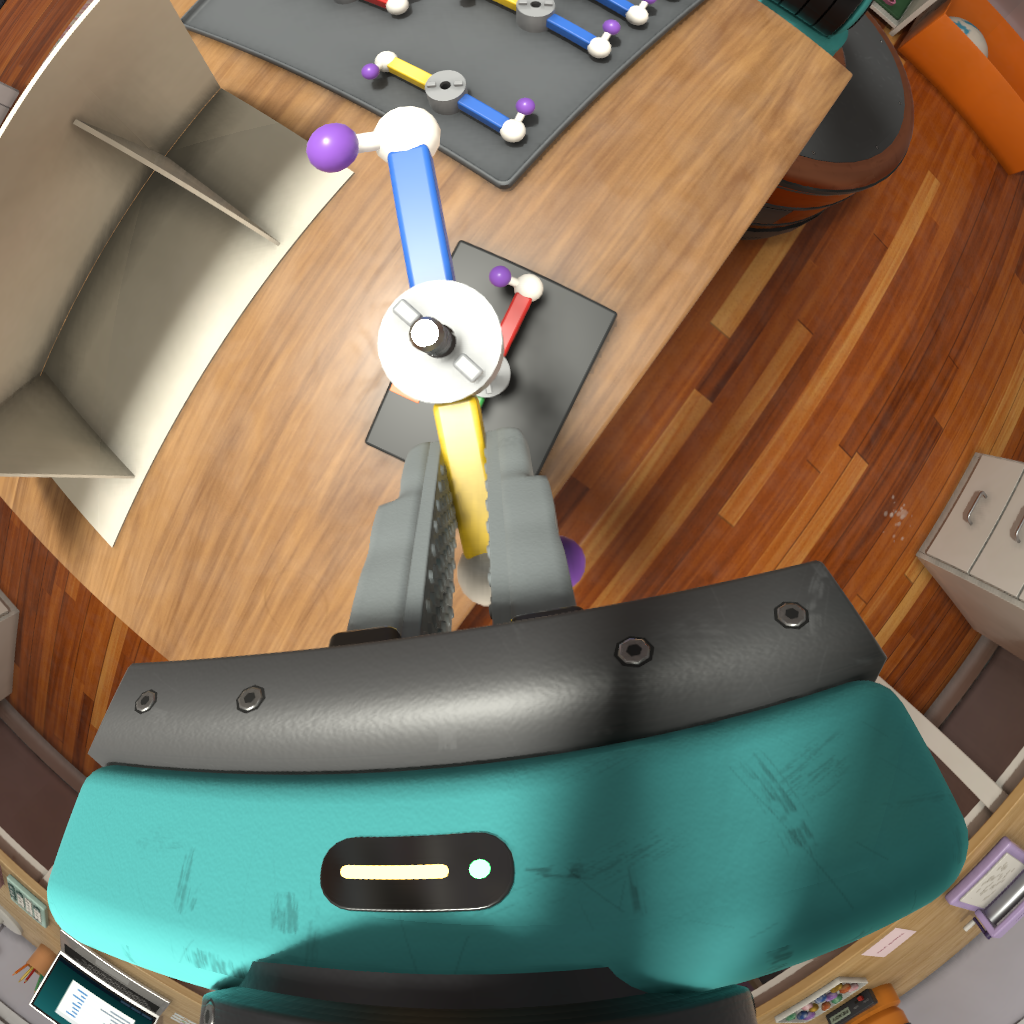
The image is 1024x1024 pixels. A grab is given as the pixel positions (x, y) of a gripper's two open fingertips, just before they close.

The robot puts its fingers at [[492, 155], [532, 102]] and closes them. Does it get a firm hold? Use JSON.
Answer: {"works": false, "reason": "off_balance"}

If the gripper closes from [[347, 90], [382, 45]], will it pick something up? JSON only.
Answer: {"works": false, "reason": "misses"}

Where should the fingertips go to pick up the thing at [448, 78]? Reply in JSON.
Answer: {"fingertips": [[431, 122], [467, 75]]}

